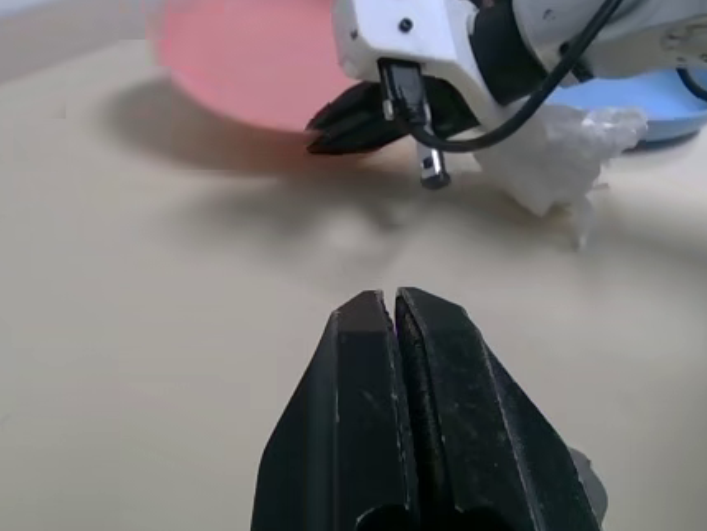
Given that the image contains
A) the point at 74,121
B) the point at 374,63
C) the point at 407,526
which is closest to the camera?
the point at 407,526

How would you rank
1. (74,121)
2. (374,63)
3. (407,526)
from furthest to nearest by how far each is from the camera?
(74,121) → (374,63) → (407,526)

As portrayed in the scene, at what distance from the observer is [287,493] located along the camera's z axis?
0.063 m

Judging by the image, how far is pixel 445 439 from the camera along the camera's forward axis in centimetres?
6.3

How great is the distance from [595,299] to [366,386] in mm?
243

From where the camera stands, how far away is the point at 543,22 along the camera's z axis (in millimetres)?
287

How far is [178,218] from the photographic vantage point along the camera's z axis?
1.104ft

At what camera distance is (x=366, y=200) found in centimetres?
35.7

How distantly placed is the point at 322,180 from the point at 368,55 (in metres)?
0.108

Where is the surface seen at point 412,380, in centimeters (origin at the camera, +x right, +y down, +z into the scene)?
(0.7, 1.3, 7.3)

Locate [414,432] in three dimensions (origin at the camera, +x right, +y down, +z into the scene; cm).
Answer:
(0.6, 1.7, 6.8)

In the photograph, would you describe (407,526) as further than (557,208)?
No

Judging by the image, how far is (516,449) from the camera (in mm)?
64

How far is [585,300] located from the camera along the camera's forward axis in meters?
0.290

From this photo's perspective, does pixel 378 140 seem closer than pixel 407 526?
No

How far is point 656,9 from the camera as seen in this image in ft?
0.873

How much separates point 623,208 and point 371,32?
17.7cm

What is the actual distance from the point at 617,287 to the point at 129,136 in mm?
306

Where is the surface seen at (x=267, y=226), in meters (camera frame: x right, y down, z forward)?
(-0.044, -0.020, 0.332)

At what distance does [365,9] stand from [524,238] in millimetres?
136

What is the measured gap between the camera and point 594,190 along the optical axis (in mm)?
374
